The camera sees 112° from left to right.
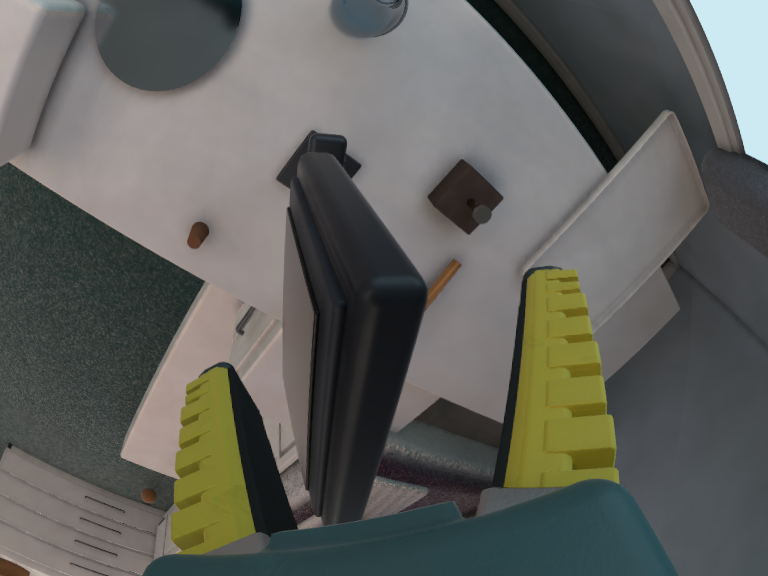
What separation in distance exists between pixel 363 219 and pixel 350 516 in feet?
0.701

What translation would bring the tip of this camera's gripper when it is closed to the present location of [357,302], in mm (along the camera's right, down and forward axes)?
(-9, -17, 13)

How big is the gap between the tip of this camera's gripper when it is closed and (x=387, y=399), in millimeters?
54

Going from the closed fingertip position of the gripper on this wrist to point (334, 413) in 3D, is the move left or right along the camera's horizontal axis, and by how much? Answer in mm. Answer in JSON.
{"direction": "left", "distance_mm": 25}

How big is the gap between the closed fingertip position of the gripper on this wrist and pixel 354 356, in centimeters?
2.9

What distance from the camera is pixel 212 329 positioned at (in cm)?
147.0

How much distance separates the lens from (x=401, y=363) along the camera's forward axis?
172mm

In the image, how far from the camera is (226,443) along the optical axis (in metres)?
0.091

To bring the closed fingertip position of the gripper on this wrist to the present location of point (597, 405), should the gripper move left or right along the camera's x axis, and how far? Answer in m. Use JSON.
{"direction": "right", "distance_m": 0.042}

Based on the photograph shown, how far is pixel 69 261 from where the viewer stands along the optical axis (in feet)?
4.574

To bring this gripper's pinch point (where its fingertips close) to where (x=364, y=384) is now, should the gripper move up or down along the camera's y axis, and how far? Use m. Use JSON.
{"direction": "down", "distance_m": 0.020}

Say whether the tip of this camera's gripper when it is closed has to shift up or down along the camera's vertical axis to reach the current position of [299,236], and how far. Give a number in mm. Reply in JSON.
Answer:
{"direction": "up", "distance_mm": 56}

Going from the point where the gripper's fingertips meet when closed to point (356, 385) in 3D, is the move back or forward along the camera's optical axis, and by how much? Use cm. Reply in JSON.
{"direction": "forward", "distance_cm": 3.4}

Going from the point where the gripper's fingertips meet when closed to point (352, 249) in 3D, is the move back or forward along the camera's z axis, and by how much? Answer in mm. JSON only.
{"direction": "forward", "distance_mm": 30}

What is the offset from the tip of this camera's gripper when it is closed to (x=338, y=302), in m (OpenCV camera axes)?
(-0.018, -0.017, 0.023)

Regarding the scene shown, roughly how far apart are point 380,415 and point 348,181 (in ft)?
0.469

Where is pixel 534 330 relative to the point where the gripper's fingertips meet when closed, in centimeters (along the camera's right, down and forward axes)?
(3.9, -1.2, -4.4)

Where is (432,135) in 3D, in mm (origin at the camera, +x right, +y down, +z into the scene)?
(86, -270, 656)

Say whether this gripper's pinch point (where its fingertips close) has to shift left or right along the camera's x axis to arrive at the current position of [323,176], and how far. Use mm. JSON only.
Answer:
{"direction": "left", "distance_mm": 38}

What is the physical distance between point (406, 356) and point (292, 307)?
118mm
